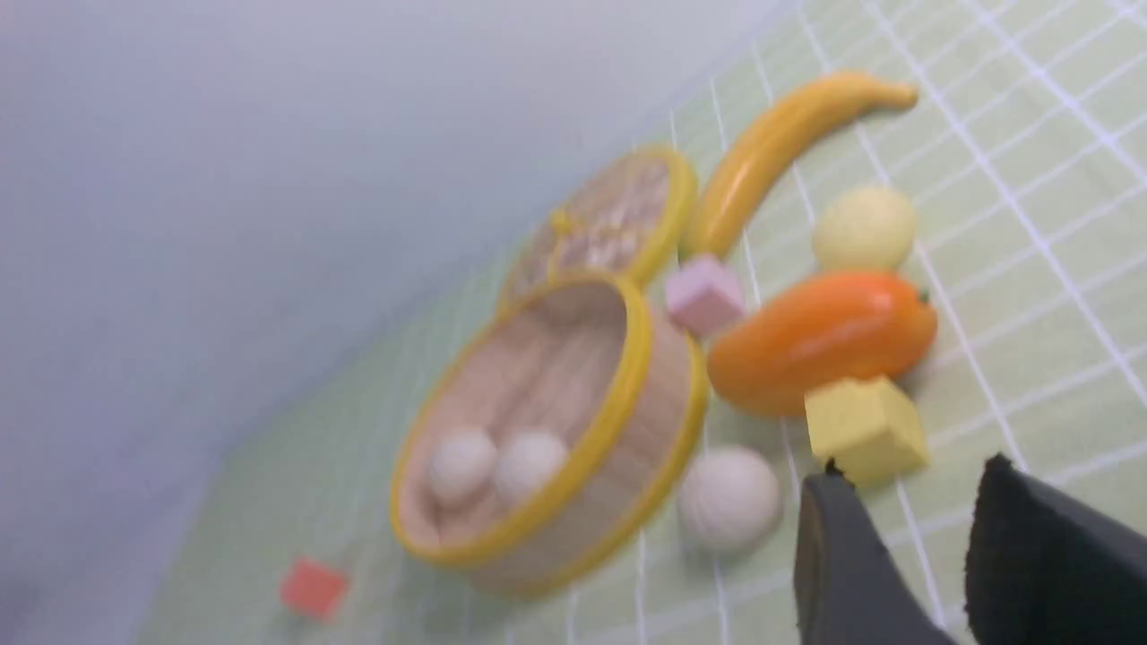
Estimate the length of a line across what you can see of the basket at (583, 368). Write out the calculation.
Physical size: about 19.1 cm
Edges: (440, 564), (662, 314)
Size in the image = sqrt((662 - 440)^2 + (564 - 314)^2) = 334 px
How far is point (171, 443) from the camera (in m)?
1.080
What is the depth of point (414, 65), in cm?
76.5
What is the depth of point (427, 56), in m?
0.761
